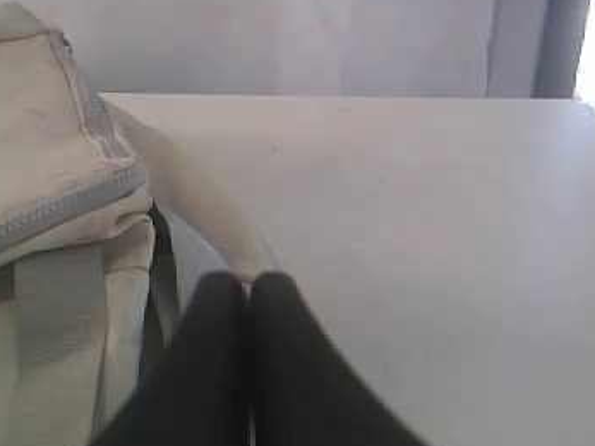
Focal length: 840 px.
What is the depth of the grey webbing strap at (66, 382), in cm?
35.1
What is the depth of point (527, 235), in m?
0.56
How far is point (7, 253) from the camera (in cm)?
38.0
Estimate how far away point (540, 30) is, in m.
0.82
